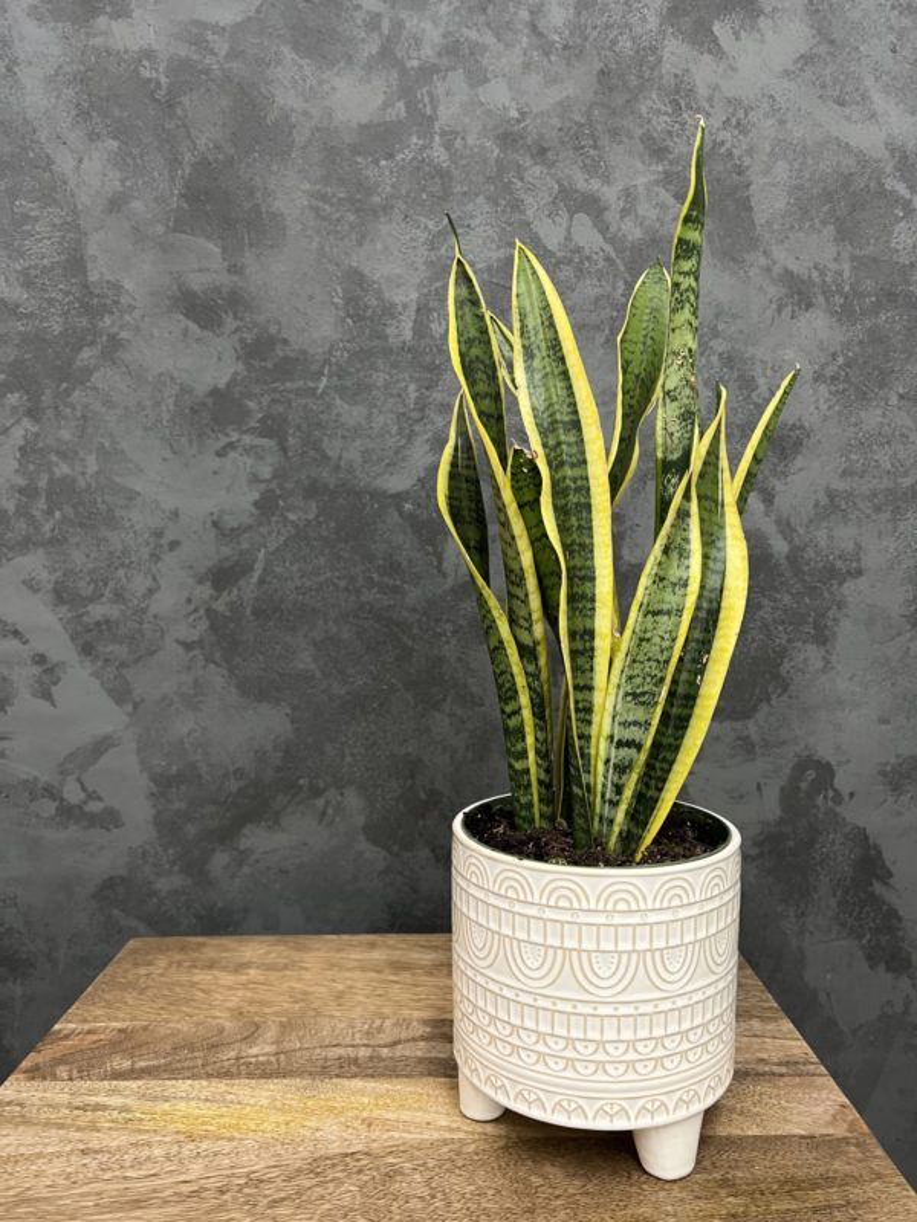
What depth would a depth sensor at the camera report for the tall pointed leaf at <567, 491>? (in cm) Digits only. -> 82.5
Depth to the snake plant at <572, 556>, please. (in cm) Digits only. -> 82.6
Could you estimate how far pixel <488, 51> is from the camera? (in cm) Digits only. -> 110.3
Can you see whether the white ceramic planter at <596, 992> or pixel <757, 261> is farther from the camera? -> pixel <757, 261>
